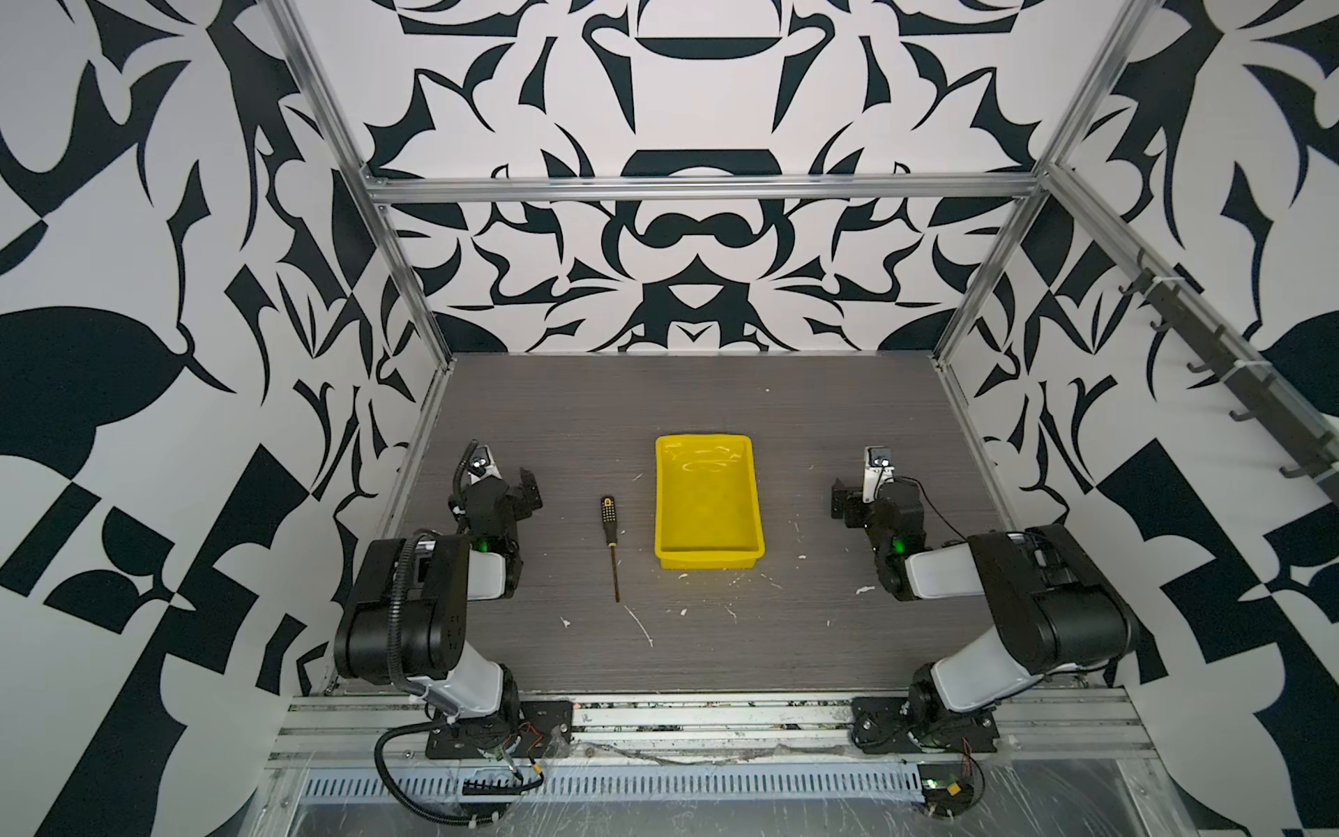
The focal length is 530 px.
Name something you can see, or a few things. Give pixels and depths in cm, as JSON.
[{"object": "yellow plastic bin", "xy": [708, 512], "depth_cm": 97.1}]
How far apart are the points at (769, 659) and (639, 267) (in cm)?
77.2
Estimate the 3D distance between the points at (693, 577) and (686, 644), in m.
0.11
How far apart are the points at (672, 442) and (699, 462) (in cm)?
7.9
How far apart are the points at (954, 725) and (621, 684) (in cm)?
45.9
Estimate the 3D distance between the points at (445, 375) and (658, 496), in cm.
65.4
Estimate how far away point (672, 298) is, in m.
1.16
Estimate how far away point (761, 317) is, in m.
1.21
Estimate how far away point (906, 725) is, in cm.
73.9
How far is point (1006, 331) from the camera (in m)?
1.06
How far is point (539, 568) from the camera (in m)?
0.92
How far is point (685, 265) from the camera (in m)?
1.11
